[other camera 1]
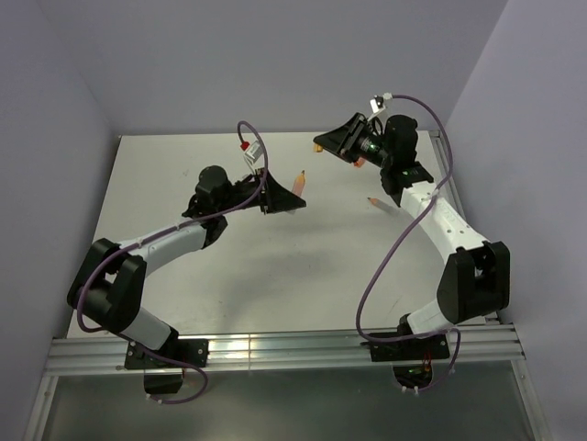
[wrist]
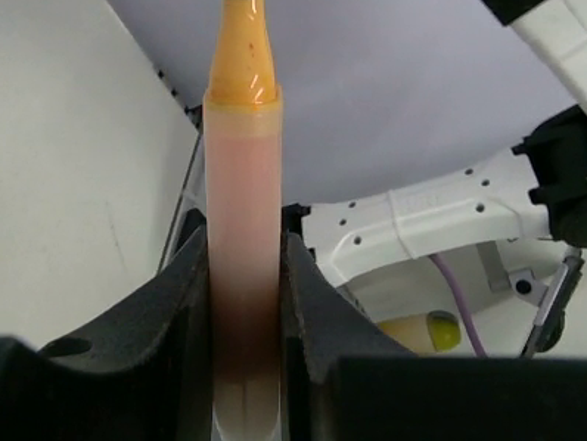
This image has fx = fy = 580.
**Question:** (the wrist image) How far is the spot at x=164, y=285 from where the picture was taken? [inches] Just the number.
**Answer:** 4.0

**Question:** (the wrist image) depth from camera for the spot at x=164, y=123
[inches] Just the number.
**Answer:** 25.6

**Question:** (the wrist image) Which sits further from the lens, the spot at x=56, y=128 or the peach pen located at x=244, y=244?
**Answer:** spot at x=56, y=128

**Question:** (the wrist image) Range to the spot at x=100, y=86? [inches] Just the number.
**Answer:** 21.9

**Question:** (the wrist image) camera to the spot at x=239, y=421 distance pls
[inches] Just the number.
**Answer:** 5.0

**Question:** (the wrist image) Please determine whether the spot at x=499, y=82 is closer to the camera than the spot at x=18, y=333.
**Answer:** No

